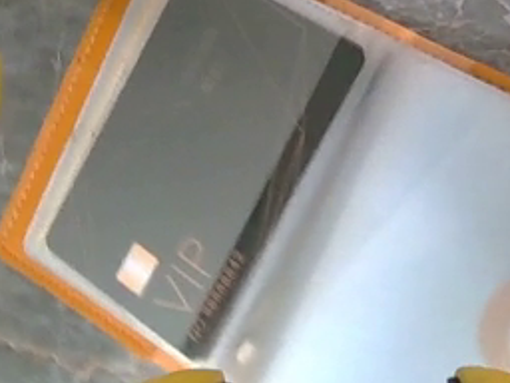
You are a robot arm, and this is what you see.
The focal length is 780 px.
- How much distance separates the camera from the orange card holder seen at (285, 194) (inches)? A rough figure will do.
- 7 in
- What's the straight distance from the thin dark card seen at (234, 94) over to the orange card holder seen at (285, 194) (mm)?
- 28 mm
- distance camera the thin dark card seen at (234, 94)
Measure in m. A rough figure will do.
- 0.19 m
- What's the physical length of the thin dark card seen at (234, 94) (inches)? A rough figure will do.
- 3 in
